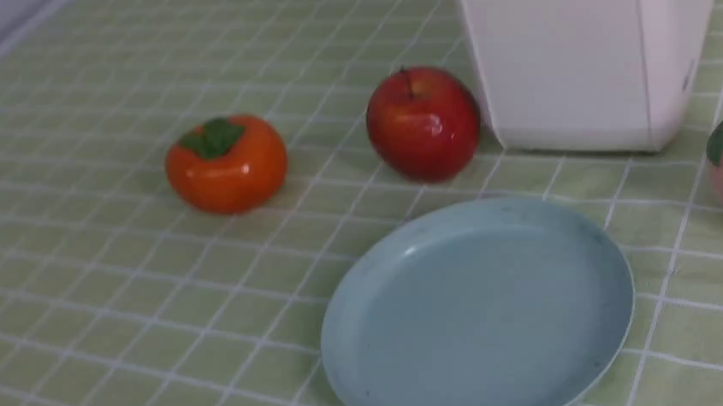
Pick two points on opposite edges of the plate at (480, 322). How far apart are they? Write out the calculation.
True size ~ 18.6 cm
Edge pixels: (320, 337), (633, 302)
Size in the image = sqrt((633 - 320)**2 + (337 - 302)**2) = 315 px
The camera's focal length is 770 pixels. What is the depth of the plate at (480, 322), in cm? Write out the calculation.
Depth = focal length * true size / size in the image = 770 * 18.6 / 315 = 45.5 cm
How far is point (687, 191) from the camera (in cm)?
49.0
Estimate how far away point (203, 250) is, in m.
0.588
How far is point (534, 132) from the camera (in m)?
0.514
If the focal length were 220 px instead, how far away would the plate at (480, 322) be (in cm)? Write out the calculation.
Depth = focal length * true size / size in the image = 220 * 18.6 / 315 = 13.0 cm
